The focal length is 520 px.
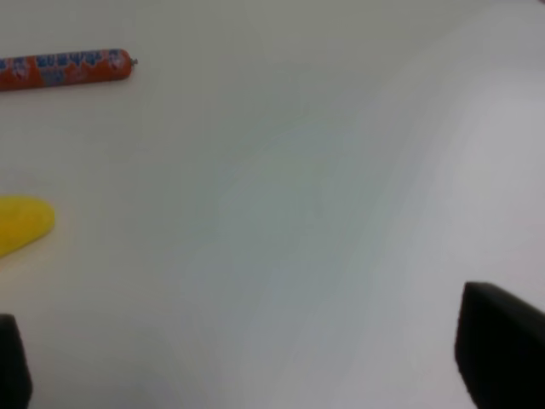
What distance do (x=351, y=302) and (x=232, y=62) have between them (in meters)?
0.260

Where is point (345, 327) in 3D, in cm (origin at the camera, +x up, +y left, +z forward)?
(-7.9, -4.7, 36.7)

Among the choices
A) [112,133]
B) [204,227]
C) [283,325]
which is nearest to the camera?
[283,325]

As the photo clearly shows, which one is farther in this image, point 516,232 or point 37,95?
point 37,95

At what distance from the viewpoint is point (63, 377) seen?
34.5 cm

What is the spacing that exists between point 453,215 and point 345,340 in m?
0.139

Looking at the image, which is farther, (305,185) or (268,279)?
(305,185)

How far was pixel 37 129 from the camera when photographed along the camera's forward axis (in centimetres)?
45.2

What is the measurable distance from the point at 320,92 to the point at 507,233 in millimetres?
203

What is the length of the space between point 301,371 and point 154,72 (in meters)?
0.305

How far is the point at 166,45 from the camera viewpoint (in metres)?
0.509

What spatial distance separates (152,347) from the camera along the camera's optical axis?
35.7 centimetres

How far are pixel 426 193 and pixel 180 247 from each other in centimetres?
20.2

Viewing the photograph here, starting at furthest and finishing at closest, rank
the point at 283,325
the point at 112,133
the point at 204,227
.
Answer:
the point at 112,133, the point at 204,227, the point at 283,325

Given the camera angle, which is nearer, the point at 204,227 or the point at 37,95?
the point at 204,227

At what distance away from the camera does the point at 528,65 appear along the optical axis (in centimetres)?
51.2

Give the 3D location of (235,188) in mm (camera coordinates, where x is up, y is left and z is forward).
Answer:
(22, 35, 426)

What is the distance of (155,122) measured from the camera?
45.9 centimetres

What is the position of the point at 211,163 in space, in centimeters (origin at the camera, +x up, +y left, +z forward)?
(4.4, 5.6, 43.8)

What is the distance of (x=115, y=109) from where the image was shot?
465 mm

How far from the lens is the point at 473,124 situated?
1.537ft

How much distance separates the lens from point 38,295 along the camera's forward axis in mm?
375

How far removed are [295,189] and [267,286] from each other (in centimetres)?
8.9
